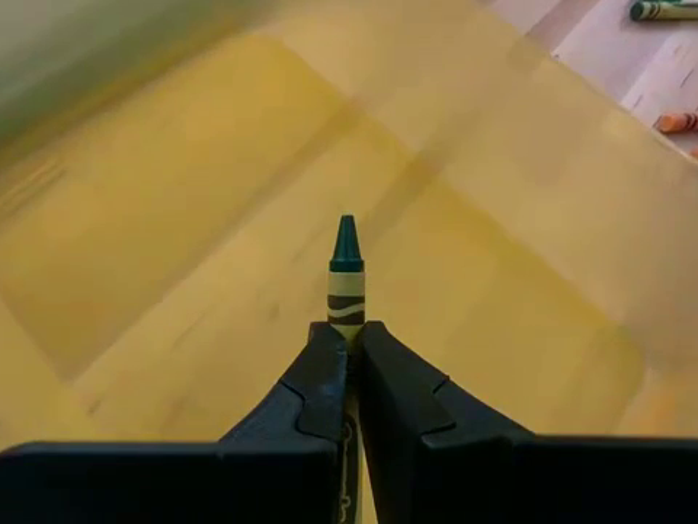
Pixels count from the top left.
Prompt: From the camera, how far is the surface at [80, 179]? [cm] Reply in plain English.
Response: From where the picture was taken, the surface at [80, 179] is about 17.2 cm away.

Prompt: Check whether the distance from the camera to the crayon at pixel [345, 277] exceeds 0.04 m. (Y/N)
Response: Y

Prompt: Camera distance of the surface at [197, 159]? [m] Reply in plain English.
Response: The distance from the camera to the surface at [197, 159] is 0.187 m.

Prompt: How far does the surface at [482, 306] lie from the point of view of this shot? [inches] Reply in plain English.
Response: The surface at [482, 306] lies at roughly 7.3 in from the camera.

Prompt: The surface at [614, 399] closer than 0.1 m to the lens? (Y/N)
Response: N

